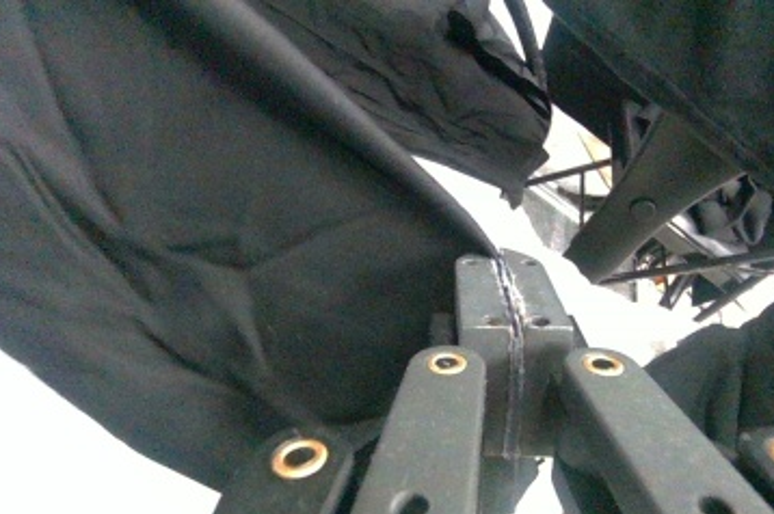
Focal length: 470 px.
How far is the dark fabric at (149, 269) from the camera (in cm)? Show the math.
Actual span ≈ 9.8 cm
Endpoints: (67, 395), (261, 101)
Span in the image = √((261 - 67)² + (395 - 101)²) = 352 px
Depth = focal length × actual span / span in the image = 470 × 9.8 / 352 = 13.1 cm
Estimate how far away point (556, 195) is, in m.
1.459
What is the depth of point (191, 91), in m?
0.143
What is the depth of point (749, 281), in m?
0.943
